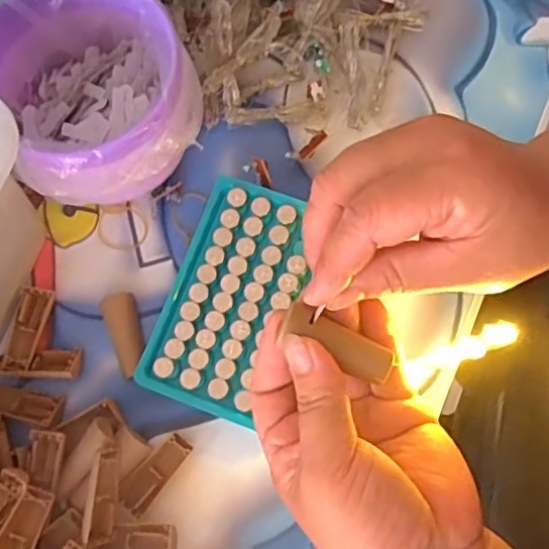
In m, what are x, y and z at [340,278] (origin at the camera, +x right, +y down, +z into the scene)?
(0.026, 0.001, 0.238)

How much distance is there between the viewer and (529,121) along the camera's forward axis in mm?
394

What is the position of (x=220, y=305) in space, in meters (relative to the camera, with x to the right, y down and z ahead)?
(-0.031, 0.018, 0.350)

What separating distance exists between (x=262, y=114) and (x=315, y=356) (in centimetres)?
19.6

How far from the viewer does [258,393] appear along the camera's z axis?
0.286 meters

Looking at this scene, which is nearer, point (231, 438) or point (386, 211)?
point (386, 211)

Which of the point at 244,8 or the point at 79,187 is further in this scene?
the point at 244,8

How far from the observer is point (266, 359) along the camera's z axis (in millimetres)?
280

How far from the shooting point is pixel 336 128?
0.392 metres

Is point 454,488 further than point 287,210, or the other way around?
point 287,210

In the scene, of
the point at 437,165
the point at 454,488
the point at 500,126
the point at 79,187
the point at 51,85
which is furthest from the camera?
the point at 500,126

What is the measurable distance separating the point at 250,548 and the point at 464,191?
0.231 meters

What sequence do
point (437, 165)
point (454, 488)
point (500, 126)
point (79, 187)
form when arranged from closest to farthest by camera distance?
point (437, 165) < point (454, 488) < point (79, 187) < point (500, 126)

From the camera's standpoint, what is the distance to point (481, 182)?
220 mm

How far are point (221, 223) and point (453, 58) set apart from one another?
0.610 ft

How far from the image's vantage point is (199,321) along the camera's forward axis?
1.147ft

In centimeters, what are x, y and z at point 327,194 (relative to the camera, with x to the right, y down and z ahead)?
(2.1, -3.1, 24.1)

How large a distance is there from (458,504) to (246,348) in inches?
5.70

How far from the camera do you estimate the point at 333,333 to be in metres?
0.262

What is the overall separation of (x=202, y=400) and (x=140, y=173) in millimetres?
128

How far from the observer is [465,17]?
407 millimetres

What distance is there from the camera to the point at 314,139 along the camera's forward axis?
0.376m

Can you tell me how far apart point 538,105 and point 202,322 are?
25.2 cm
